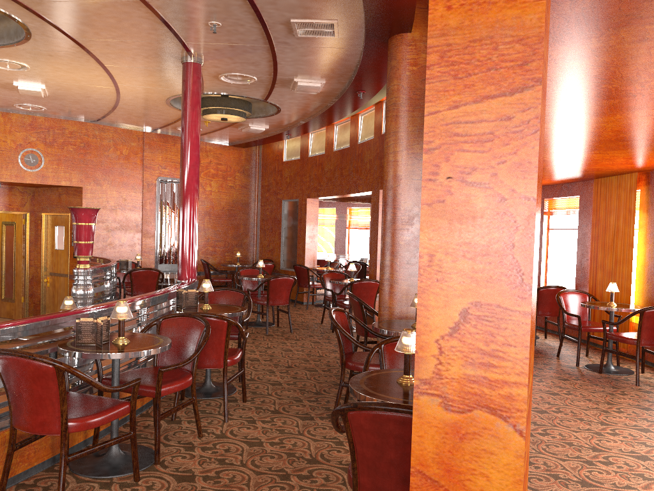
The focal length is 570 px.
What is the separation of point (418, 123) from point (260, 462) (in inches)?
120

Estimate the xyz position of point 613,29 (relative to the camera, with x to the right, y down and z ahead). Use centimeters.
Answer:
(112, -88, 222)

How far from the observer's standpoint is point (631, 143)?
478 centimetres

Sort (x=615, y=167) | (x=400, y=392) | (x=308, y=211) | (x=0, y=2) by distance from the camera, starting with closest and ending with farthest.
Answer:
(x=400, y=392) → (x=0, y=2) → (x=615, y=167) → (x=308, y=211)

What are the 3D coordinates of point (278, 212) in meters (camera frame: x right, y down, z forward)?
(-1.01, -0.85, 11.82)

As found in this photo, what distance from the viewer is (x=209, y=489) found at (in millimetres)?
3079

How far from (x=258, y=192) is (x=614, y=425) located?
9243mm

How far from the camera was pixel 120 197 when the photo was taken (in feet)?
33.4

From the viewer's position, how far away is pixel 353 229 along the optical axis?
38.3 feet

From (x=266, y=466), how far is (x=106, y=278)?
5.22 metres

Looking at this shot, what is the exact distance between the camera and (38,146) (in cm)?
930

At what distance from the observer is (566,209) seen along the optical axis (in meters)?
8.45

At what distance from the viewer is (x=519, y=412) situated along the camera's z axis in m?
1.31

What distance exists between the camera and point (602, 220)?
744 centimetres

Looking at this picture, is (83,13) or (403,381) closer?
(403,381)

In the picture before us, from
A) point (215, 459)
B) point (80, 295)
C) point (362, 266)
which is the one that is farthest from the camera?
point (362, 266)

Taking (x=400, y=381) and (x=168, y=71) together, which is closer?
(x=400, y=381)

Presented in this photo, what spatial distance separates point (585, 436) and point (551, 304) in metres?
3.68

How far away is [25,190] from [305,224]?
5.12 m

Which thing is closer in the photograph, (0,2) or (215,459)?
(215,459)

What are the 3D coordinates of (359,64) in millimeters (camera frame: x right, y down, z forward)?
(335, -1960, 5876)

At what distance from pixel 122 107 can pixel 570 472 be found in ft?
25.4

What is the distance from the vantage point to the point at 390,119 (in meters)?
4.99
